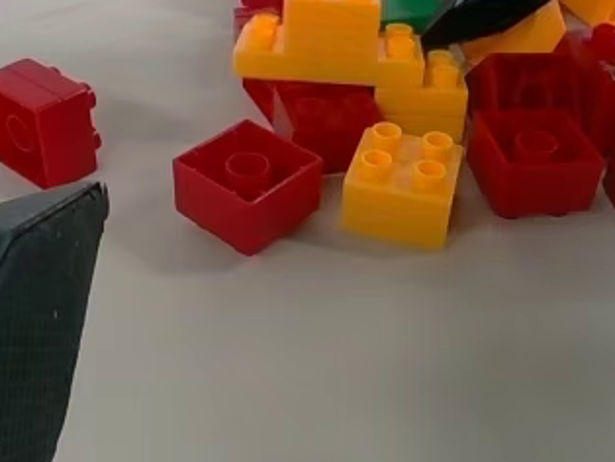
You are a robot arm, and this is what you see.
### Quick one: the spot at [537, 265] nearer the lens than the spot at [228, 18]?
yep

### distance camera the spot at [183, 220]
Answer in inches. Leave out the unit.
9

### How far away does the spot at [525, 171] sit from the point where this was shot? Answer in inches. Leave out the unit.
9

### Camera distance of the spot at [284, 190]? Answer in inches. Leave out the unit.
9

